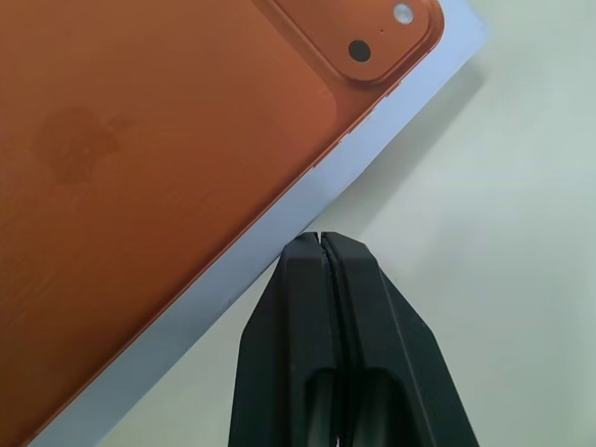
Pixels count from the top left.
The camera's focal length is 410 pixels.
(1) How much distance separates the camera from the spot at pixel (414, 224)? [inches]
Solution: The depth is 5.6 inches.
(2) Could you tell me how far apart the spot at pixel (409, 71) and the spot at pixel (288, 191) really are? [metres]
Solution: Around 0.049 metres, point to point.
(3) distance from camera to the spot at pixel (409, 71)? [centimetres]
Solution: I'd estimate 11.0 centimetres.
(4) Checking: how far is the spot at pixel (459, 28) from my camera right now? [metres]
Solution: Estimated at 0.117 metres.
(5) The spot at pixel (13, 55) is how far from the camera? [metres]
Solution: Somewhere near 0.086 metres.
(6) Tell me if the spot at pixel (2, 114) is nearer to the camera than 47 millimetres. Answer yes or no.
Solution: No
